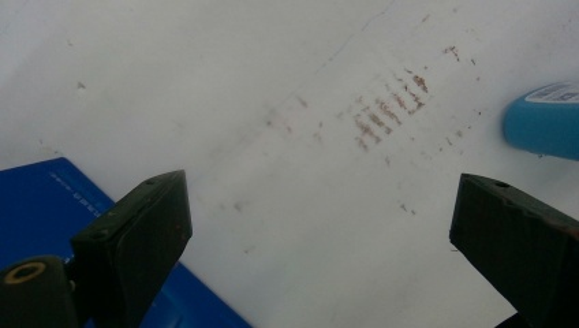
[request] Taking 10cm as the threshold, is the bottle near column 542, row 123 beyond it from the camera? Write 1 for yes and 0 for no.
[reply] 1
[request] Depth estimate for the point at column 421, row 78, please.
[reply] Depth: 23cm.
[request] Check whether the point at column 475, row 32 lies at a greater depth than the point at column 41, row 216. Write 1 for yes and 0 for no.
[reply] 1
[request] does the point at column 429, row 148 exceed 40cm in distance from the camera
Write 1 for yes and 0 for no.
[reply] 0
[request] Range to the point at column 250, row 23?
[reply] I'd say 22cm.
[request] Estimate how far from the lens the point at column 15, row 28 is.
[reply] Maybe 22cm.
